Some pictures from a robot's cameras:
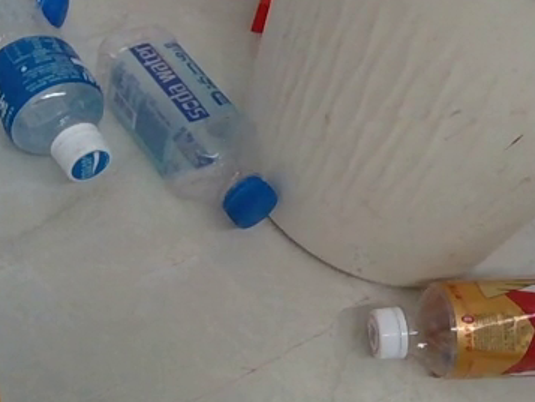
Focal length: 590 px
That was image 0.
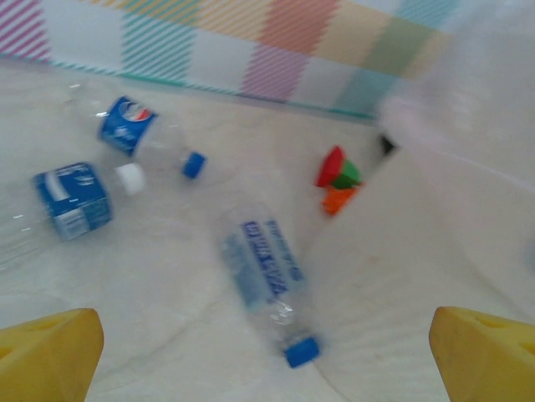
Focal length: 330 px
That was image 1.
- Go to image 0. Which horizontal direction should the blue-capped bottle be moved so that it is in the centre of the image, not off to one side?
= right
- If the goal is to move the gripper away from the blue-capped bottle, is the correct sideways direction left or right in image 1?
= right
